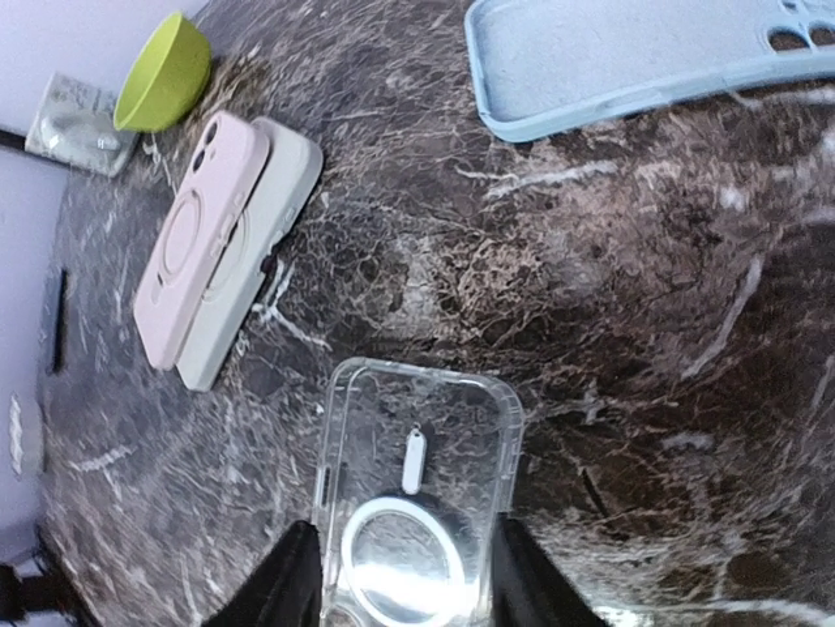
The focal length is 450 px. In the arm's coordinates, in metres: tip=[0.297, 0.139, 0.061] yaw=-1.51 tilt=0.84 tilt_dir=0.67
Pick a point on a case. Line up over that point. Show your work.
Case: pixel (407, 558)
Where the gripper would land: (491, 501)
Offset right in the image: about -0.034 m
Offset up in the image: about -0.026 m
Image right, in the arm's axes = (cos(yaw), sin(yaw)) = (cos(-1.51), sin(-1.51)) = (0.061, -0.998)
Image up, in the arm's axes = (-sin(yaw), cos(yaw)) = (0.998, 0.061)
Move = offset right * image right + offset up * image up = -0.034 * (0.061, -0.998) + (-0.026) * (0.998, 0.061) = (-0.028, 0.032) m
Goal = tip + move = (0.297, 0.139) + (-0.028, 0.032) = (0.269, 0.171) m
Distance to move = sqrt((-0.028)^2 + 0.032^2) = 0.043 m
Lined up already (within 0.02 m)? 0.043 >= 0.02, so no
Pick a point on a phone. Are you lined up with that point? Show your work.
Phone: pixel (227, 162)
Where the gripper would land: (491, 501)
Offset right in the image: about -0.127 m
Offset up in the image: about 0.155 m
Image right, in the arm's axes = (cos(yaw), sin(yaw)) = (cos(-1.51), sin(-1.51)) = (0.061, -0.998)
Image up, in the arm's axes = (-sin(yaw), cos(yaw)) = (0.998, 0.061)
Move = offset right * image right + offset up * image up = -0.127 * (0.061, -0.998) + 0.155 * (0.998, 0.061) = (0.147, 0.136) m
Goal = tip + move = (0.297, 0.139) + (0.147, 0.136) = (0.444, 0.275) m
Distance to move = sqrt(0.147^2 + 0.136^2) = 0.200 m
Lined up (within 0.02 m)? 0.200 >= 0.02, so no
